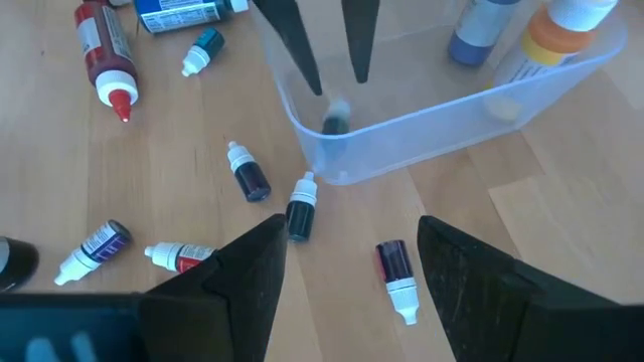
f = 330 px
Between the small teal bottle at <206, 46> and the white cap at <578, 15>, the closer to the fingers is the white cap.
The blue bottle at <486, 14> lies to the gripper's right.
From the look of it, the blue bottle at <486, 14> is 0.23 m from the camera.
In the tool frame, the up-or-down offset from the tool line to the blue bottle at <486, 14> is 0.09 m up.
